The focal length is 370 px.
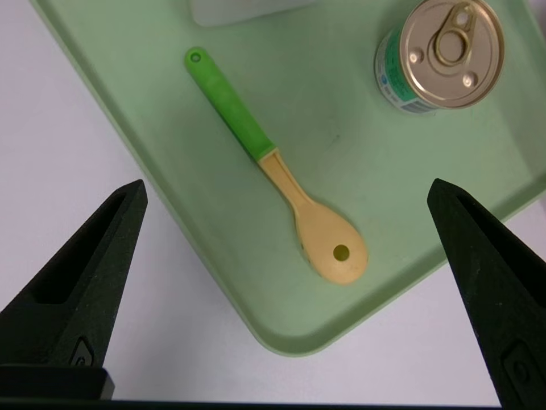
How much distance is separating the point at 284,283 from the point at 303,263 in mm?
18

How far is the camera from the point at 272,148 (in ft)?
0.72

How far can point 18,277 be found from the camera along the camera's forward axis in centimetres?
21.2

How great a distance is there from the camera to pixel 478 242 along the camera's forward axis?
0.302 ft

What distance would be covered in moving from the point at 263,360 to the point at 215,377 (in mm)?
34

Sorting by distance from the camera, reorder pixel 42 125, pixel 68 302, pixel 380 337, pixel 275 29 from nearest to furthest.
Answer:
pixel 68 302 < pixel 42 125 < pixel 275 29 < pixel 380 337

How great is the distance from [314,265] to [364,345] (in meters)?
0.07

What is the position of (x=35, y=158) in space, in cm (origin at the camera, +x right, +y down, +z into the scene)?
(-14.1, -2.8, 21.1)

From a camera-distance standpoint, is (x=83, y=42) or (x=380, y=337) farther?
(x=380, y=337)

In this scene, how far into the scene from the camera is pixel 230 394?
24.1 centimetres

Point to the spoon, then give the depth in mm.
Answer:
(280,171), 226 mm

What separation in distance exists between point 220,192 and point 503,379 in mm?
176

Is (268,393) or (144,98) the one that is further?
(268,393)

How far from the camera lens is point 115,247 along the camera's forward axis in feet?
0.30

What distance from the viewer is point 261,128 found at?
23.3 centimetres

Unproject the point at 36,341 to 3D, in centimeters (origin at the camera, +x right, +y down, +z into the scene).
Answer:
(-4.1, 2.4, 6.2)

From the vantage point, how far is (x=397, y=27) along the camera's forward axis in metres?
0.22

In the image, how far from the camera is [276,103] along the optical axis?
0.767 ft
